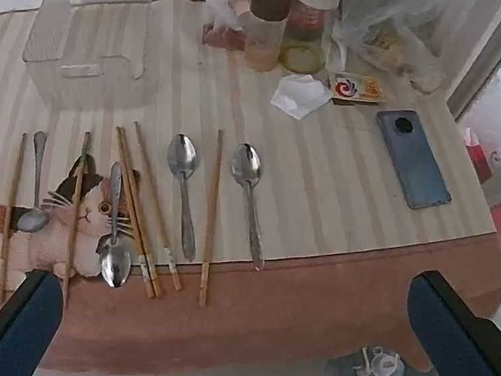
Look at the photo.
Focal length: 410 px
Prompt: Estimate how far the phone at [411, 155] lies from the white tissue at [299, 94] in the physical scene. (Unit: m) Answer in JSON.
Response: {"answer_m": 0.181}

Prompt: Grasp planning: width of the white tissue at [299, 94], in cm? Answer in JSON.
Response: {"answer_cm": 6.7}

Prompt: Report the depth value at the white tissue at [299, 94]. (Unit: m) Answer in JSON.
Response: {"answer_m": 0.575}

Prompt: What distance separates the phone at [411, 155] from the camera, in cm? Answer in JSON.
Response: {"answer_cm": 54.2}

